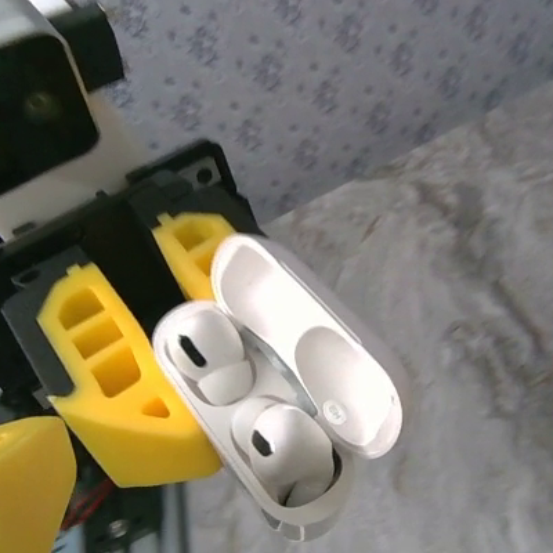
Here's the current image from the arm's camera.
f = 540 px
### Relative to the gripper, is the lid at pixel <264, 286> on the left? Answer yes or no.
yes

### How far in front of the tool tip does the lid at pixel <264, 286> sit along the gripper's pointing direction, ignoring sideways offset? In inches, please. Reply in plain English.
Ignoring sideways offset, the lid at pixel <264, 286> is ahead of the fingertips along the gripper's axis by 1.5 inches.

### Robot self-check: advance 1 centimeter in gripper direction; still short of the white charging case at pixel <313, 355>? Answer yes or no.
yes

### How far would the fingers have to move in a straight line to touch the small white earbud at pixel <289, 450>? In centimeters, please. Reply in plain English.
The gap between the jaw tips and the small white earbud at pixel <289, 450> is about 1.5 centimeters.

